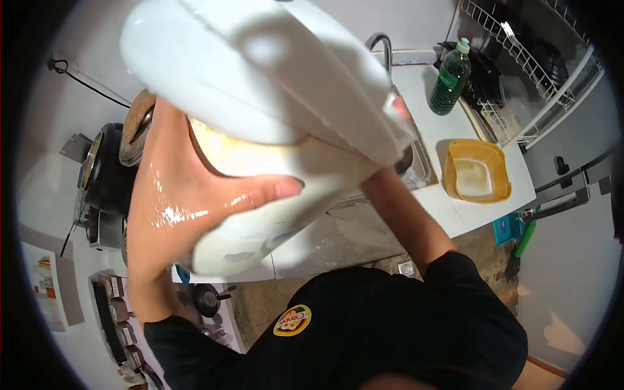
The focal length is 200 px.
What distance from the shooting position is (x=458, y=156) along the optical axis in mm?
437

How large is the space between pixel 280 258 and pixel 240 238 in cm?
32.4

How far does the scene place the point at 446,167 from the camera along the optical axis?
41.8 cm

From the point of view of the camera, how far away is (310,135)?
0.09 m

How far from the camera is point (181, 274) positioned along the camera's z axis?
48.8cm

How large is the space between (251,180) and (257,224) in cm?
6.3

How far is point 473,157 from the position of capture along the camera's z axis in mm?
420

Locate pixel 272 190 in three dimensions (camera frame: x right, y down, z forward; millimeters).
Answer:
(-26, -1, 106)

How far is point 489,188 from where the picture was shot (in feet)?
1.30

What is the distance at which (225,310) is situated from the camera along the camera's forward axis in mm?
1166

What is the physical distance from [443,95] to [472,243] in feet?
4.22

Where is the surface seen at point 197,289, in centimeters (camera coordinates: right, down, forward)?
(-96.9, 77.6, 121.2)

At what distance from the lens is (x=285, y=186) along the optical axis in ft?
0.36

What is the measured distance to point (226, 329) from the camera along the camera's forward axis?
1.12 meters

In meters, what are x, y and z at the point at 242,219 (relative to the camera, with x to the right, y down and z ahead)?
(-0.060, 0.021, 0.145)
